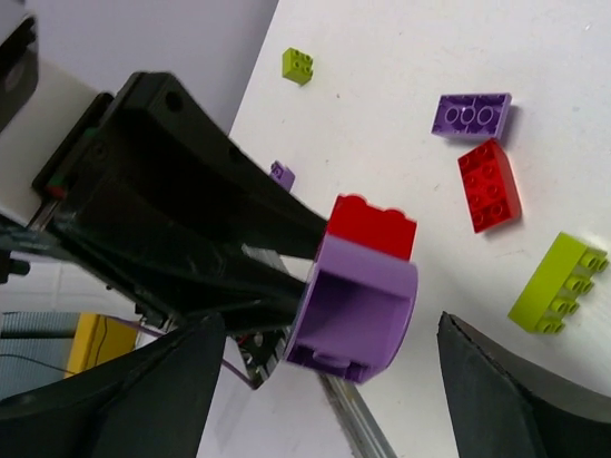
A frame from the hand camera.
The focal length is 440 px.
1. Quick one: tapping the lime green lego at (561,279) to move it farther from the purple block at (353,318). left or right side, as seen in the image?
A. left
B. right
A.
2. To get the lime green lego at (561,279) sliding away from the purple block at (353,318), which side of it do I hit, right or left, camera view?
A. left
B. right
A.
